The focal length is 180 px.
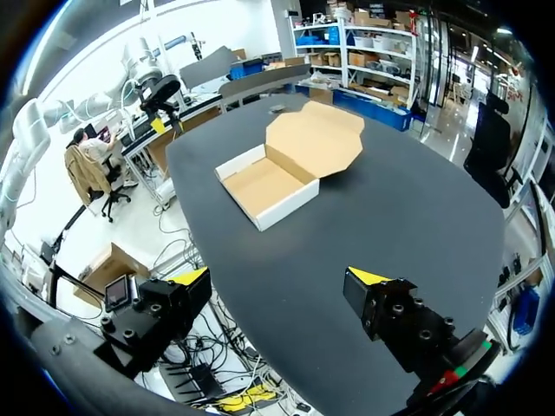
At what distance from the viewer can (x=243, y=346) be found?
2.419ft

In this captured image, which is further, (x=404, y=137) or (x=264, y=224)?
(x=404, y=137)

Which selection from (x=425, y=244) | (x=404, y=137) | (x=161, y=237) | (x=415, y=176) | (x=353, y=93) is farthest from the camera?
(x=353, y=93)

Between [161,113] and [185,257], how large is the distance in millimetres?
1318

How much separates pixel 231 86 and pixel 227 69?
1.432m

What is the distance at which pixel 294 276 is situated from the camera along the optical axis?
265 millimetres

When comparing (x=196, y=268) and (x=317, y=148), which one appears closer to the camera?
(x=317, y=148)

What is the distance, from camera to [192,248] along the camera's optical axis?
1214 millimetres

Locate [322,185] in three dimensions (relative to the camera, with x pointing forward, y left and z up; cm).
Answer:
(37.7, -9.0, 4.8)

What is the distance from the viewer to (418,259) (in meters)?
0.237

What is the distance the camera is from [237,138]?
58.0 centimetres

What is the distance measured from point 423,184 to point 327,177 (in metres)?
0.248

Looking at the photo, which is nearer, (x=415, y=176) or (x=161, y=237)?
(x=415, y=176)

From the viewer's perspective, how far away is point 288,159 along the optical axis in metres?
0.394

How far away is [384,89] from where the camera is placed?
2010 mm

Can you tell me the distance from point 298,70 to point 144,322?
8.764ft

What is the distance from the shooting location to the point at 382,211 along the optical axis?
31.3cm

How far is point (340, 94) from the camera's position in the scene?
2.207 metres

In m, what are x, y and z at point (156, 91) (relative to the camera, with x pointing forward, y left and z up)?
(0.310, 0.309, 0.294)

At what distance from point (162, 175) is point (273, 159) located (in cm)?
156.4

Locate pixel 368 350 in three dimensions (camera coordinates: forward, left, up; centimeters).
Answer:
(17.1, -12.2, -19.5)

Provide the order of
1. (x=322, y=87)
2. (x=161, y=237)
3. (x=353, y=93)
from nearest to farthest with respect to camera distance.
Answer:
(x=161, y=237), (x=353, y=93), (x=322, y=87)

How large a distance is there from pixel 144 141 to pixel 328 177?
1.423 metres
